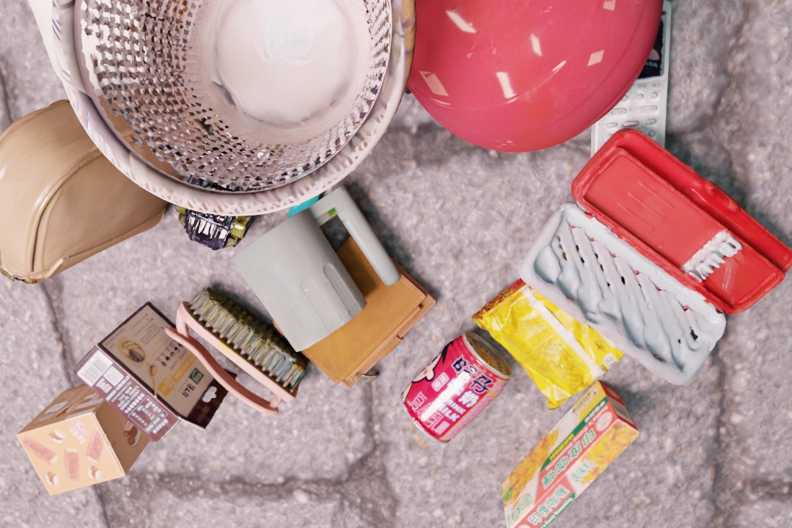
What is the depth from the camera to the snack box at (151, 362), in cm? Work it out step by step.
Opposite edges: (109, 334), (204, 428)
True size across the view ~ 13.3 cm
Apparent size = sqrt((204 - 109)**2 + (428 - 334)**2) = 134 px
Focal length ~ 670 px
Depth = focal length * true size / apparent size = 670 * 13.3 / 134 = 66.5 cm
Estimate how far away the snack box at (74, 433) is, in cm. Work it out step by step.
Opposite edges: (46, 490), (124, 417)
True size across the view ~ 11.3 cm
Apparent size = sqrt((124 - 46)**2 + (490 - 417)**2) = 107 px
Depth = focal length * true size / apparent size = 670 * 11.3 / 107 = 70.8 cm
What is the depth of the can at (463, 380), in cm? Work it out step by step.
Opposite edges: (416, 426), (495, 347)
True size across the view ~ 10.7 cm
Apparent size = sqrt((495 - 416)**2 + (426 - 347)**2) = 112 px
Depth = focal length * true size / apparent size = 670 * 10.7 / 112 = 64.0 cm
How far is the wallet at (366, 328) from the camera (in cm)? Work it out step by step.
Opposite edges: (398, 264), (310, 361)
True size across the view ~ 12.8 cm
Apparent size = sqrt((398 - 310)**2 + (361 - 264)**2) = 131 px
Depth = focal length * true size / apparent size = 670 * 12.8 / 131 = 65.5 cm
